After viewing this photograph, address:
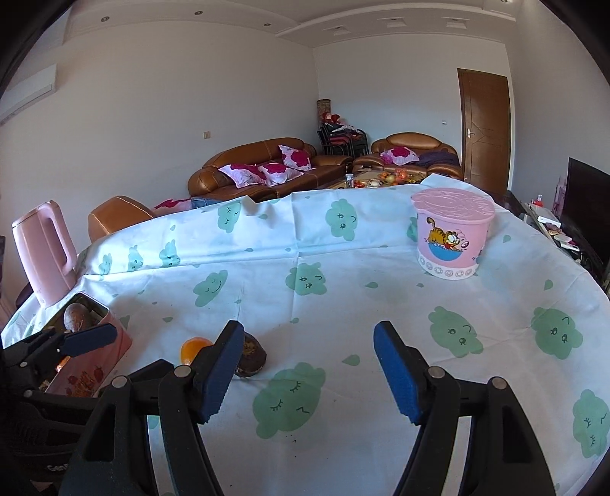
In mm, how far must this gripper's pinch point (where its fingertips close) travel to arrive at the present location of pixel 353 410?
72

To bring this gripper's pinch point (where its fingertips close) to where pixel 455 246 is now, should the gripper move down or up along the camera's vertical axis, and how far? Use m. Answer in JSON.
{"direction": "up", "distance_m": 0.054}

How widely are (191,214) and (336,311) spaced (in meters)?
0.299

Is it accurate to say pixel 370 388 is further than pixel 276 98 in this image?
No

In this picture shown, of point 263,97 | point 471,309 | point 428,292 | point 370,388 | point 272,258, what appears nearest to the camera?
point 370,388

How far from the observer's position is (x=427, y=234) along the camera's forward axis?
233 millimetres

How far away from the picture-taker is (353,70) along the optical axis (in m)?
3.027

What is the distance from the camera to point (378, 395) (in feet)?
0.471

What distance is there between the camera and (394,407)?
132mm

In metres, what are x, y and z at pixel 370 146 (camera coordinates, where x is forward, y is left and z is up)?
(3.547, -1.063, 1.980)

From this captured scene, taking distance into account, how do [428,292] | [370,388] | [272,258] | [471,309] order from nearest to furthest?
1. [370,388]
2. [471,309]
3. [428,292]
4. [272,258]

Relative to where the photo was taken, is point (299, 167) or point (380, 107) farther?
point (380, 107)

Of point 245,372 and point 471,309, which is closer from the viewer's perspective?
point 245,372

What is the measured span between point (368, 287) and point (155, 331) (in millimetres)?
246

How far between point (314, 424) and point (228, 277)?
21.6cm

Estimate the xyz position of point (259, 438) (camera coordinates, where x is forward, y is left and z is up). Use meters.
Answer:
(0.123, 0.033, -0.118)

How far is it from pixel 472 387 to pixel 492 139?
4.217 metres

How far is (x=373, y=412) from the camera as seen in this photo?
0.132 metres

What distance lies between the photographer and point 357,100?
10.902 ft

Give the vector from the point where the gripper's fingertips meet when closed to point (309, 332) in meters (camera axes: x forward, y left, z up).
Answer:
(0.074, 0.000, -0.026)

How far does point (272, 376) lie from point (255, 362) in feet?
0.056

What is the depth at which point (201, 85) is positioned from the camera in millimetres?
1962

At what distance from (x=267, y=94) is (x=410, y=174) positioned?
2483mm

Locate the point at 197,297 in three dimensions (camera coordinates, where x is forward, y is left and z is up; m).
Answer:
(0.266, 0.137, -0.043)

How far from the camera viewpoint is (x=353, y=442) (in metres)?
0.116

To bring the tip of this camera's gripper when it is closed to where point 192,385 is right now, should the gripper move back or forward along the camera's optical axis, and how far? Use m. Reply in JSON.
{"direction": "back", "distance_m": 0.064}

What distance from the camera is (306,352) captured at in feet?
0.607
